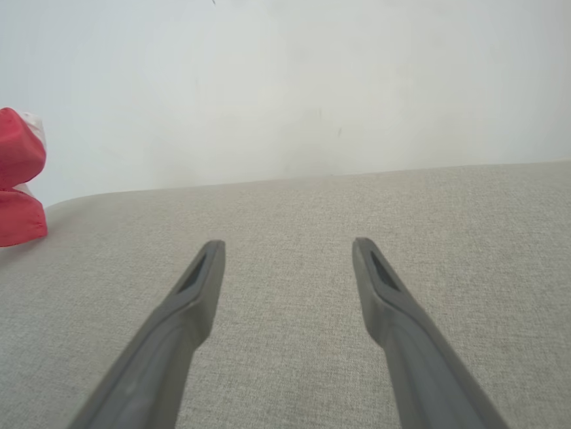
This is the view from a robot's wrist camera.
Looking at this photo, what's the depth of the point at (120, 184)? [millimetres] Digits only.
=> 836
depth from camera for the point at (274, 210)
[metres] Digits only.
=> 0.330
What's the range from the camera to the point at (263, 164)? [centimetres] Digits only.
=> 65.8
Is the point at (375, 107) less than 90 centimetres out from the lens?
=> yes
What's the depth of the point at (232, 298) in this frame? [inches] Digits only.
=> 8.8
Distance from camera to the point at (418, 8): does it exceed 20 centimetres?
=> yes
